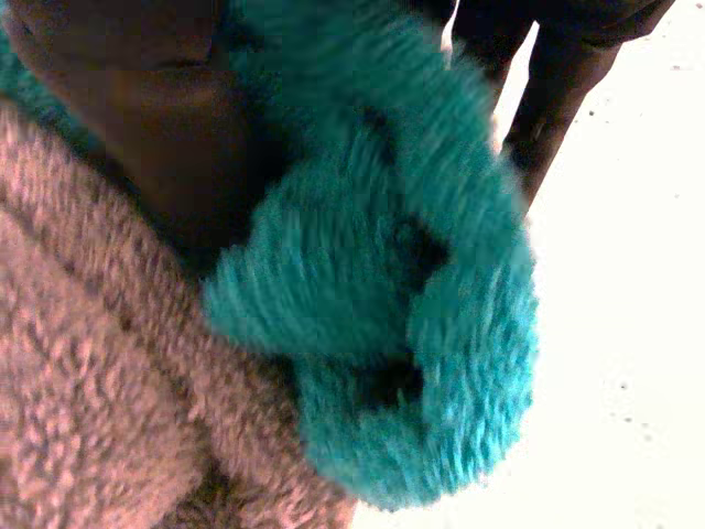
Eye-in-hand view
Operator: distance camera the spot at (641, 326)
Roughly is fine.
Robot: 50 centimeters.
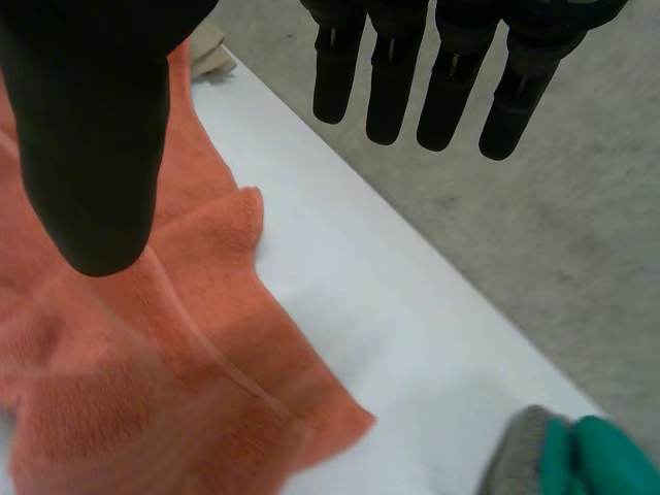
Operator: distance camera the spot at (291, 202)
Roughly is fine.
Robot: 51 centimeters.
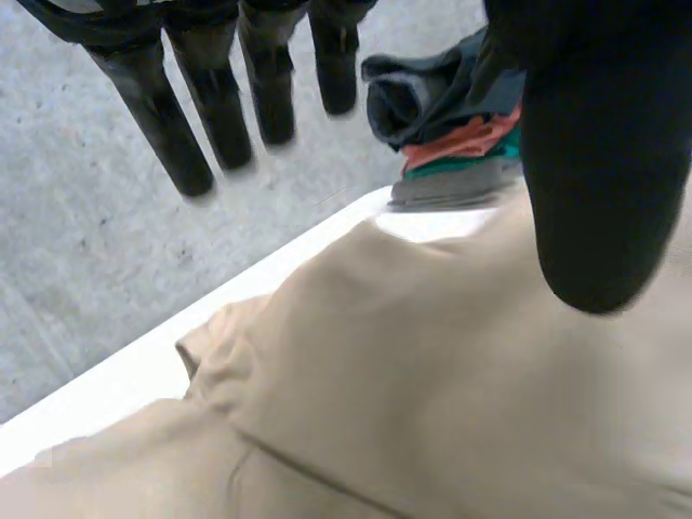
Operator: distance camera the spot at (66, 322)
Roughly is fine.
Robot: 56 centimeters.
